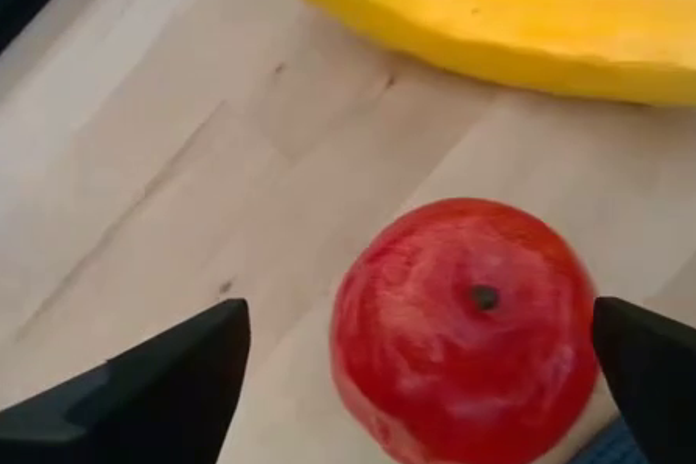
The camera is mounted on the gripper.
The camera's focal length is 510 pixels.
Which way, rightward or leftward in the camera's view, must the red apple be slid to knock into the banana?

rightward

Going to the banana after the red apple, would the gripper head right or left?

right

If you spun the picture half a turn, which of the red apple or the banana would sit lower in the frame?

the banana

